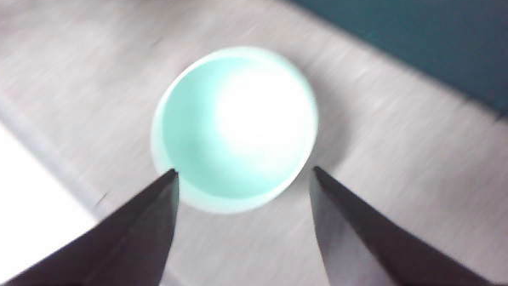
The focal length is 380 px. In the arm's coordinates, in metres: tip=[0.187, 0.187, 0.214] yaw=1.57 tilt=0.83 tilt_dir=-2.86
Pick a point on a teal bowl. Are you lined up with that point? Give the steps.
Teal bowl: at (234, 122)
Going straight down, the gripper lands at: (315, 227)
Error right in the image ~ -0.063 m
Error up in the image ~ 0.088 m
Image right, in the arm's axes = (cos(yaw), sin(yaw)) = (cos(1.57), sin(1.57)) = (0.001, 1.000)
Image up, in the arm's axes = (-sin(yaw), cos(yaw)) = (-1.000, 0.001)
Move = error right * image right + error up * image up = -0.063 * (0.001, 1.000) + 0.088 * (-1.000, 0.001) = (-0.088, -0.063) m
New position = tip + move = (0.187, 0.187) + (-0.088, -0.063) = (0.099, 0.124) m
Distance to move = sqrt((-0.088)**2 + (-0.063)**2) = 0.108 m
Lined up (within 0.02 m)? 0.108 >= 0.02, so no
